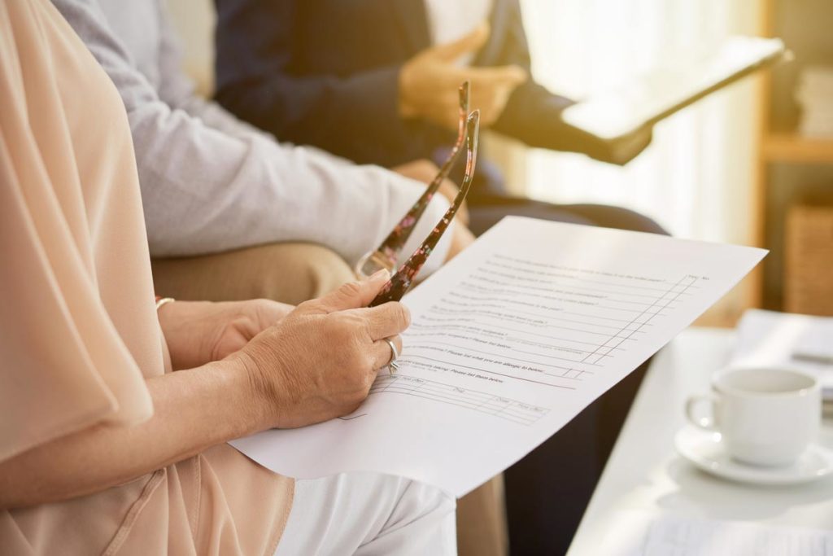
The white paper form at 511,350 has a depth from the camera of 89.8 cm.
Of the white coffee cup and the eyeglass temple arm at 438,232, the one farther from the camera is the white coffee cup.
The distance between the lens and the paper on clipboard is 148.6 cm.
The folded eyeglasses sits 104.1 cm from the camera.
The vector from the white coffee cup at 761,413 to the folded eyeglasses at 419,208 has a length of 28.3 cm.
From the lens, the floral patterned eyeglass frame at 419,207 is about 104.0 cm away.
